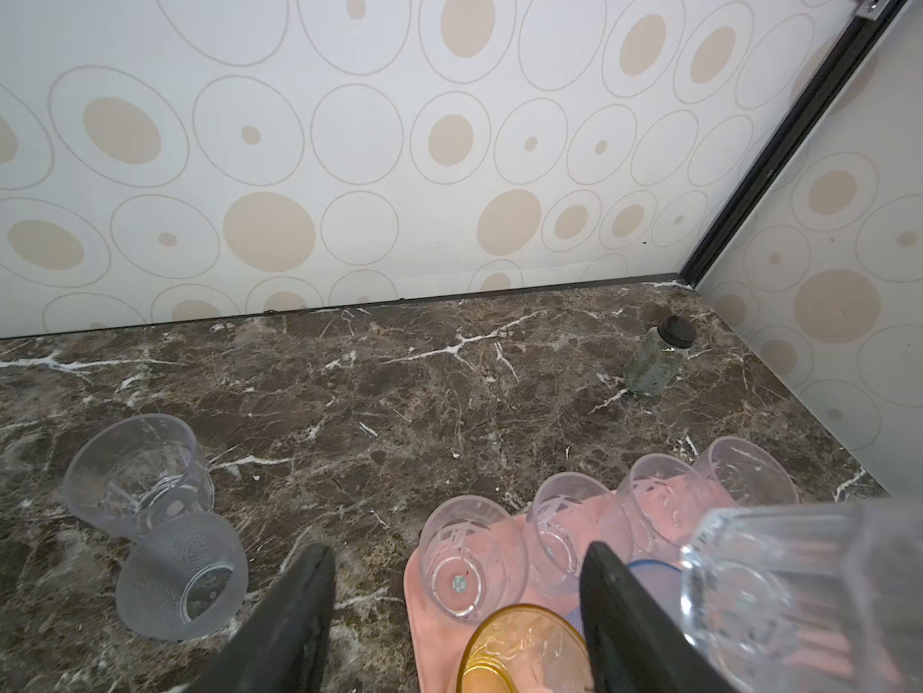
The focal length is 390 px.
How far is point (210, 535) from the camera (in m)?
0.307
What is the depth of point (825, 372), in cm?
61.3
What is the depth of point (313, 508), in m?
0.382
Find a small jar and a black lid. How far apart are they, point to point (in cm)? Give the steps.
Small jar: pixel (653, 367), depth ≈ 50.1 cm
Black lid: pixel (676, 330), depth ≈ 47.1 cm
Offset in the image plane ≈ 4.5 cm
Depth offset = 50.1 - 47.1 = 3.0 cm
Straight-line distance = sqrt(offset in the image plane^2 + depth offset^2) = sqrt(4.5^2 + 3.0^2) = 5.4 cm
